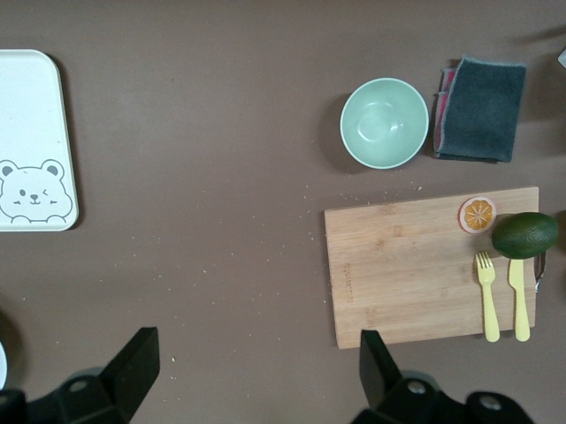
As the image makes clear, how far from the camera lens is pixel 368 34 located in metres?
0.49

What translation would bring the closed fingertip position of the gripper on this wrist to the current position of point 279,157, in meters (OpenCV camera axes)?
(0.001, -0.145, 0.357)

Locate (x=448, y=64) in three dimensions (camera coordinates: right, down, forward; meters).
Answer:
(0.238, -0.217, 0.494)

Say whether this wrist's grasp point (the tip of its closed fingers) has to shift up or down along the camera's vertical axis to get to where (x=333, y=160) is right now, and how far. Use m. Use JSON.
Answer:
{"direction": "up", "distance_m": 0.141}

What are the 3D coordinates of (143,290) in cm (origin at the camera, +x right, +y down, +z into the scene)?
(-23.5, 12.7, 56.5)

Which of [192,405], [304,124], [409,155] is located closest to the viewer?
[409,155]

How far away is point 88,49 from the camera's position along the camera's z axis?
0.49m

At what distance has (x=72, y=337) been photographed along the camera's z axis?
58.3 centimetres

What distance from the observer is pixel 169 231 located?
545 millimetres

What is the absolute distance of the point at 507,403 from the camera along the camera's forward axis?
94 millimetres

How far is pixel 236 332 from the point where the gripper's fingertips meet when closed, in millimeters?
445

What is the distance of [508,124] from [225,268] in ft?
1.58

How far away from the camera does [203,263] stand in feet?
1.82

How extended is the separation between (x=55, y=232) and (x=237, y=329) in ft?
1.10

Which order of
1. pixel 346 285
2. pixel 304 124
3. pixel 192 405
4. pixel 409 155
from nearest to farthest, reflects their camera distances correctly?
pixel 409 155
pixel 304 124
pixel 346 285
pixel 192 405

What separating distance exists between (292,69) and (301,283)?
13.08 inches

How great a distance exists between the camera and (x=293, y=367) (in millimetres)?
592

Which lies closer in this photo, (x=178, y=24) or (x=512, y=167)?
(x=178, y=24)

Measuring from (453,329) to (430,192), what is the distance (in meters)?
0.23

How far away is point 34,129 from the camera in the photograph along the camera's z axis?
0.51 meters

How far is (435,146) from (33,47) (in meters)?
0.60

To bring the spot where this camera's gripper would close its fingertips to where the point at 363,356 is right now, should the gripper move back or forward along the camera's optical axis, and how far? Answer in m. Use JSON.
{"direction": "back", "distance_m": 0.022}

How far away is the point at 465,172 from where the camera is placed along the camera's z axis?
0.52 m

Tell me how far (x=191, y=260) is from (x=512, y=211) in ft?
1.67

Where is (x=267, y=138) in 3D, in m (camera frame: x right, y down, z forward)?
(-0.027, -0.113, 0.516)

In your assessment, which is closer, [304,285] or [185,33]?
[185,33]

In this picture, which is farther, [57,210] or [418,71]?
[57,210]
